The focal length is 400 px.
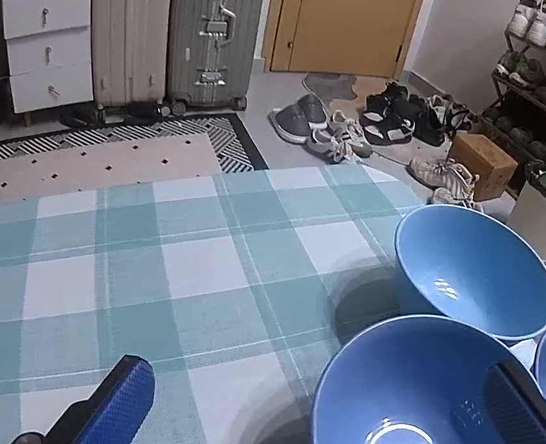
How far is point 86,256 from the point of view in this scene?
0.390 m

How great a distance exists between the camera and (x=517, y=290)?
36.2 centimetres

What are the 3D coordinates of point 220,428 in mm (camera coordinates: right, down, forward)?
(-47, 169, 291)

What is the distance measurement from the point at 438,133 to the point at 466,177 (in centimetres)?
46.6

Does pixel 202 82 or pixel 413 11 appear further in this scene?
pixel 413 11

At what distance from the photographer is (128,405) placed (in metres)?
0.090

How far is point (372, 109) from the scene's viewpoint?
2.009m

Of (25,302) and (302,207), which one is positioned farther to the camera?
(302,207)

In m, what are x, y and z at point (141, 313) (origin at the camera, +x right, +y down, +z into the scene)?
(-0.127, 0.085, 0.351)

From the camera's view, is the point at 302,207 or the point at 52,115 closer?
the point at 302,207

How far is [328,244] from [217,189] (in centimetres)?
16.6

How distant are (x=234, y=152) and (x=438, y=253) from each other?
4.066 feet

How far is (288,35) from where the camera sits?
224.6 centimetres

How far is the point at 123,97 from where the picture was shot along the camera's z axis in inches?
62.54

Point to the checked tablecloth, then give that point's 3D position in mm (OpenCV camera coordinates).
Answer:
[83, 280], at (-195, 57, 366)

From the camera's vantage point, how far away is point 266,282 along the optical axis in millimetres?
403

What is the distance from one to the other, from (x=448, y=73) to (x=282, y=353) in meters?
2.520

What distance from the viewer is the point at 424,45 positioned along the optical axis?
2.472 metres
